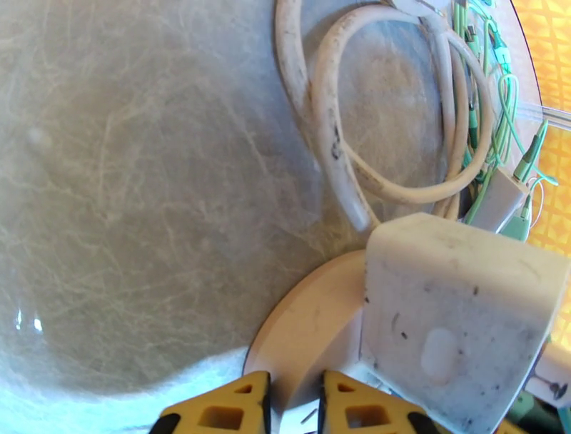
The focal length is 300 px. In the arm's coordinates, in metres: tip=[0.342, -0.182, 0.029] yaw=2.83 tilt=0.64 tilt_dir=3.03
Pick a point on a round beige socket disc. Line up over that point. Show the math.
Round beige socket disc: at (314, 335)
Where the gripper would land: (295, 376)
Gap right in the picture: about 0.005 m
Gap up in the picture: about 0.018 m
Picture right, in the arm's axes = (cos(yaw), sin(yaw)) = (cos(2.83), sin(2.83)) = (-0.952, 0.307)
Picture up, in the arm's axes = (-sin(yaw), cos(yaw)) = (-0.307, -0.952)
Move = gap right * picture right + gap up * picture up = 0.005 * (-0.952, 0.307) + 0.018 * (-0.307, -0.952) = (-0.010, -0.016) m
New position = tip + move = (0.342, -0.182) + (-0.010, -0.016) = (0.332, -0.198) m
Distance to move = sqrt((-0.010)^2 + (-0.016)^2) = 0.019 m
Lined up before moving (within 0.02 m)? 0.019 < 0.02, so yes
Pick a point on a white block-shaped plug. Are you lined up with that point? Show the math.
White block-shaped plug: at (457, 314)
Where the gripper would land: (295, 376)
Gap right in the picture: about 0.016 m
Gap up in the picture: about 0.039 m
Picture right, in the arm's axes = (cos(yaw), sin(yaw)) = (cos(2.83), sin(2.83)) = (-0.952, 0.307)
Picture up, in the arm's axes = (-sin(yaw), cos(yaw)) = (-0.307, -0.952)
Move = gap right * picture right + gap up * picture up = 0.016 * (-0.952, 0.307) + 0.039 * (-0.307, -0.952) = (-0.027, -0.032) m
New position = tip + move = (0.342, -0.182) + (-0.027, -0.032) = (0.315, -0.214) m
Distance to move = sqrt((-0.027)^2 + (-0.032)^2) = 0.042 m
Lined up (within 0.02 m)? 0.042 >= 0.02, so no
